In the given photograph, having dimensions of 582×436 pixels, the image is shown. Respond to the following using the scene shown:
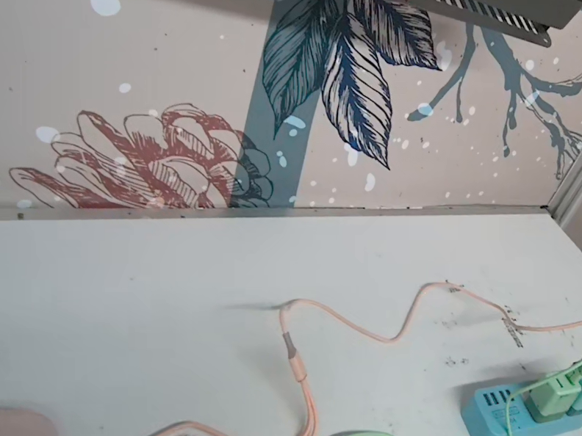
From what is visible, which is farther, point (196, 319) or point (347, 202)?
point (347, 202)

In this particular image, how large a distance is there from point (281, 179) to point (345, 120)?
11.3 cm

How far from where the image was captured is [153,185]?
2.120 feet

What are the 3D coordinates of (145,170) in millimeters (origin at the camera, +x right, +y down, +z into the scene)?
(-154, -53, 633)

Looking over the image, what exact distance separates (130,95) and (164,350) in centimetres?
24.8

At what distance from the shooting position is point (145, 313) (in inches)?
20.63

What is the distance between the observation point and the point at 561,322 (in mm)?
651

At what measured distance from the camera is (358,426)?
0.479m

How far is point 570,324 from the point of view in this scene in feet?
2.116

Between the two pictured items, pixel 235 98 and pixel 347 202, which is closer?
pixel 235 98

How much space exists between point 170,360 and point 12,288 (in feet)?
0.475

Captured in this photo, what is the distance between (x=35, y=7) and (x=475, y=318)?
0.556 m

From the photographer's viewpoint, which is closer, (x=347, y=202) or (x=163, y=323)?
(x=163, y=323)

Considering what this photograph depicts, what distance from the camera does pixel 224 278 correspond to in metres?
0.577

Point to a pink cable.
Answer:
(311, 418)

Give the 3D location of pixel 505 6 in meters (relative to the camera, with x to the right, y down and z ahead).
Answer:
(0.200, -0.189, 0.425)

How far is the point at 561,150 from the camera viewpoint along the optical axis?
2.748 ft

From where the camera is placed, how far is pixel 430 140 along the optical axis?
73.5 cm
